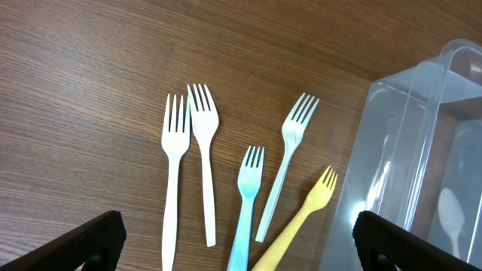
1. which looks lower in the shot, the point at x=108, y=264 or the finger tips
The point at x=108, y=264 is lower in the shot.
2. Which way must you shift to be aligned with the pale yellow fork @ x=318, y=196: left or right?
Right, I think.
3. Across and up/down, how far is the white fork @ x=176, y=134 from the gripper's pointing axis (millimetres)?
The alignment correction needed for the white fork @ x=176, y=134 in the gripper's own frame is 64 millimetres to the left and 33 millimetres down.
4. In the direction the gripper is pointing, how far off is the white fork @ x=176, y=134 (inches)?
Approx. 5.8 inches.
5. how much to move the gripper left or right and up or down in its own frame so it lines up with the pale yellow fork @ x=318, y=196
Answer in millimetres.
Move 87 millimetres to the right and 108 millimetres down.
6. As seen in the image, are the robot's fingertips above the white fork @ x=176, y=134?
No.
